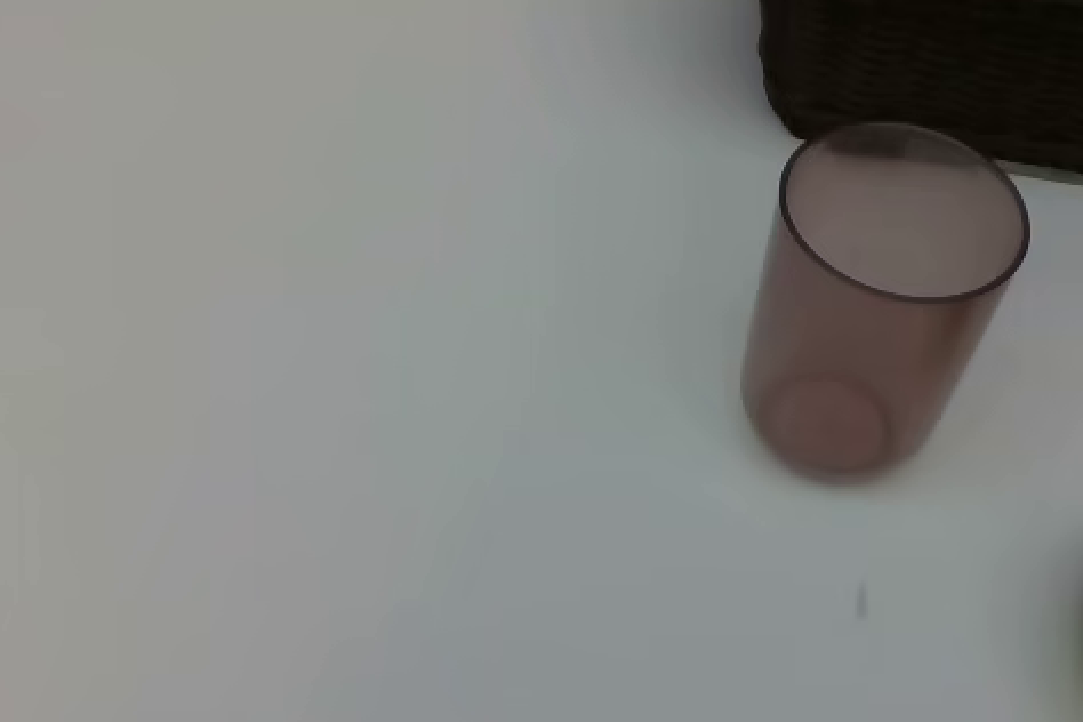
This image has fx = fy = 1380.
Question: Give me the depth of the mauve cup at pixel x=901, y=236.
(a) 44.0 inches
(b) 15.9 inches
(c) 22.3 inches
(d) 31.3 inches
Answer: b

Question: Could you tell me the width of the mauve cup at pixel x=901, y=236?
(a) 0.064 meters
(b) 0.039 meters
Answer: a

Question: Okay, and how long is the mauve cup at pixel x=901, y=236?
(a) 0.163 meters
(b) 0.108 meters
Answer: b

